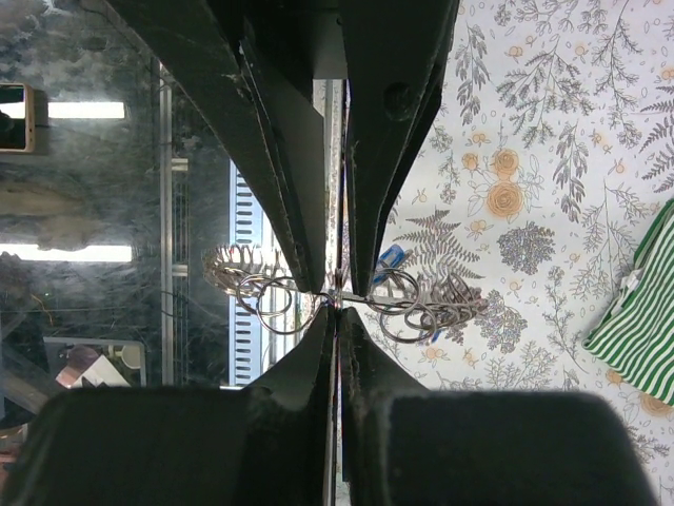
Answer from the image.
The camera is separated from the spot at (x=3, y=151) by 50.5 cm.
In this image, the depth of the spot at (x=224, y=323) is roughly 50.3 cm.
The spot at (x=508, y=173) is at a depth of 45.8 cm.
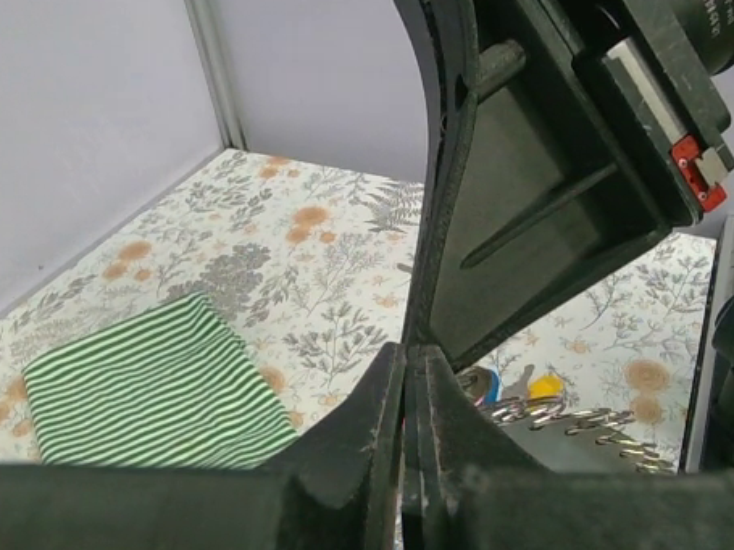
The camera is separated from the spot at (x=236, y=97) by 99.0 cm.
In this image, the depth of the spot at (x=563, y=262) is roughly 17.2 cm.
The spot at (x=271, y=302) is at a depth of 69.5 cm.
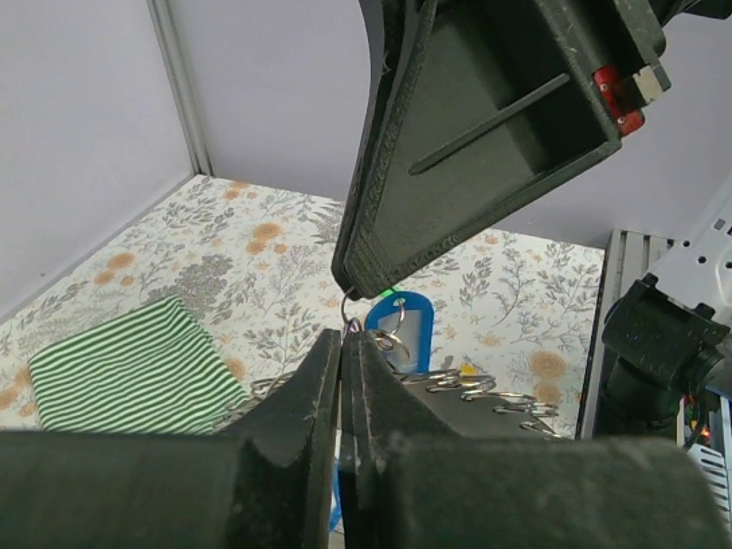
The camera is separated from the spot at (x=516, y=224) by 83.2 cm.
In this image, the depth of the spot at (x=30, y=12) is roughly 65.2 cm.
The spot at (x=556, y=114) is at a depth of 14.7 cm.
